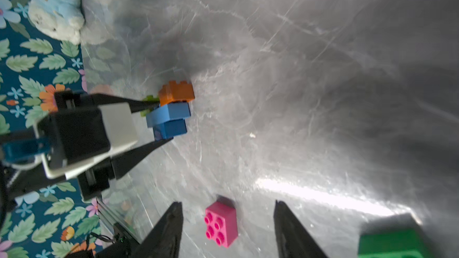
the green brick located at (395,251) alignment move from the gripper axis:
right: 3.8in, down: 0.9in
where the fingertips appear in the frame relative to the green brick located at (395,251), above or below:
above
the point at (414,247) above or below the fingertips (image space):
below
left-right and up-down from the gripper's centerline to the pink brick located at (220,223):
left: 0.1in, down: 3.8in
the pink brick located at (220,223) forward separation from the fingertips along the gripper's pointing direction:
2.2in
